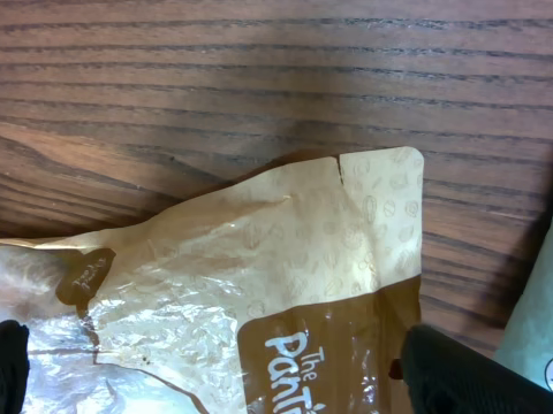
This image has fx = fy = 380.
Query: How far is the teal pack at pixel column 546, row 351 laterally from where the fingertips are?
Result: 3.4 inches right.
